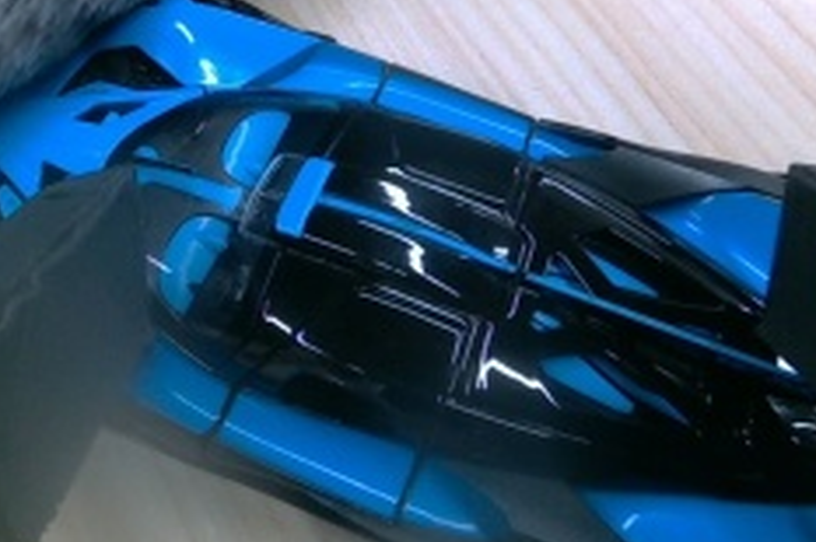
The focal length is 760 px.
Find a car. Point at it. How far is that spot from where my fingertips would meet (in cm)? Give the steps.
Where the fingertips would meet: at (451, 207), depth ~ 11.2 cm
Car: at (460, 358), depth ~ 9.5 cm
Forward = object depth - fingertip depth = 9.5 - 11.2 = -1.7 cm
Right of the fingertips ~ 0.0 cm
Down from the fingertips ~ 1.8 cm
Total distance = sqrt(forward**2 + right**2 + down**2) = sqrt((-1.7)**2 + 0.0**2 + 1.8**2) = 2.5 cm
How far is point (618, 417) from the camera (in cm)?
9.2
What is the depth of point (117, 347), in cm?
7.9
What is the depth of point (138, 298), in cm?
8.3
